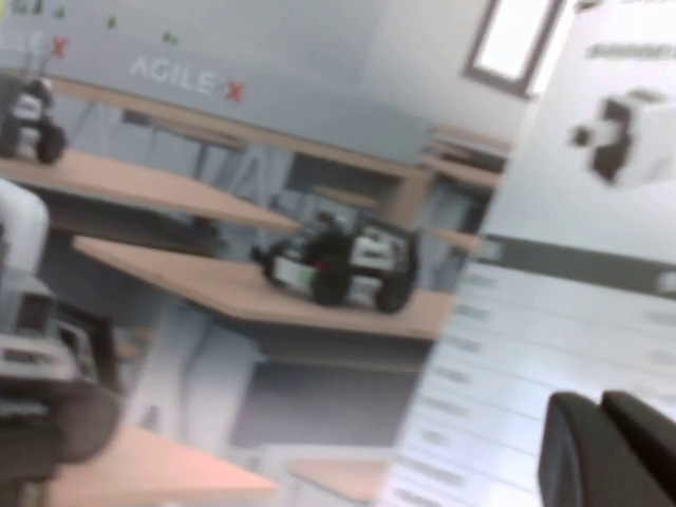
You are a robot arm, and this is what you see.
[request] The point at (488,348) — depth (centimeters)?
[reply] Its depth is about 15.6 cm.
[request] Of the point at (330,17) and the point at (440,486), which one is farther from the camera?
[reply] I'd go with the point at (330,17).
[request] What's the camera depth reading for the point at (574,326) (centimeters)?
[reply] About 14.7 cm.
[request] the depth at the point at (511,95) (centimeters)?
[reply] 16.0 cm from the camera.
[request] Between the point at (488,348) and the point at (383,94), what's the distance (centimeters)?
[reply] They're about 7.5 cm apart.
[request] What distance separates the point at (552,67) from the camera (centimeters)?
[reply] Approximately 15.6 cm.
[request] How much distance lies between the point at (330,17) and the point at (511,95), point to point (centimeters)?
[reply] roughly 6.3 cm
